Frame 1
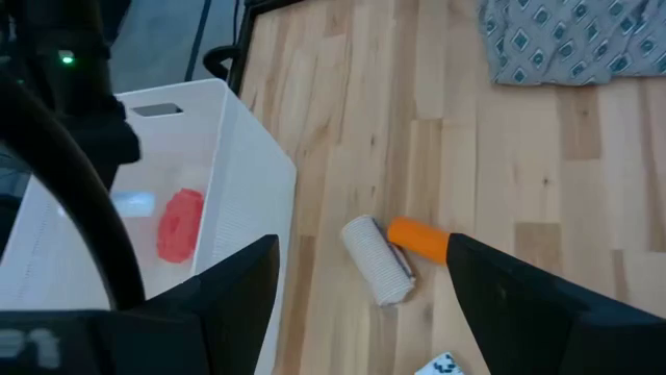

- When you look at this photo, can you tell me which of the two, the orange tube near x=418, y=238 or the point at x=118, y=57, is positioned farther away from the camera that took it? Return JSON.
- {"result": "point at x=118, y=57"}
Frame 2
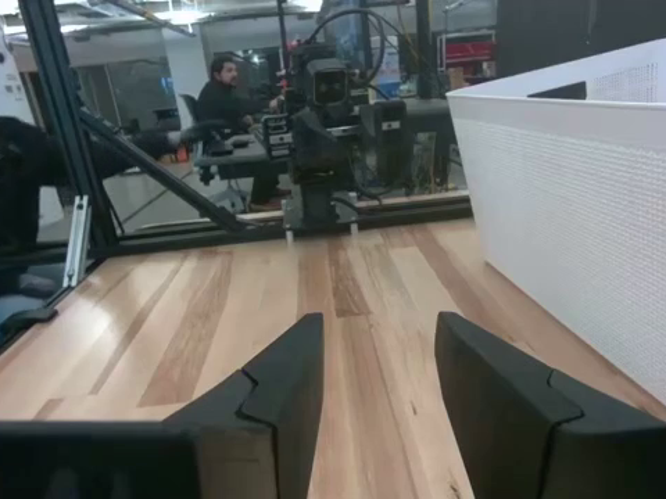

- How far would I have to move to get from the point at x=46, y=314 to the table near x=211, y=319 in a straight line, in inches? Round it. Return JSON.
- {"result_in": 9}
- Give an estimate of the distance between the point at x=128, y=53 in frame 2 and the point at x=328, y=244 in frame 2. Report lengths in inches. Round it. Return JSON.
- {"result_in": 172}
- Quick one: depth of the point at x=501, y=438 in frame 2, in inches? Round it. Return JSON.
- {"result_in": 3}
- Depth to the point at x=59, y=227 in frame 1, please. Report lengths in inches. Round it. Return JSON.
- {"result_in": 18}
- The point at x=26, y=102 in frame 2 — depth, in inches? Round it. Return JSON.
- {"result_in": 142}
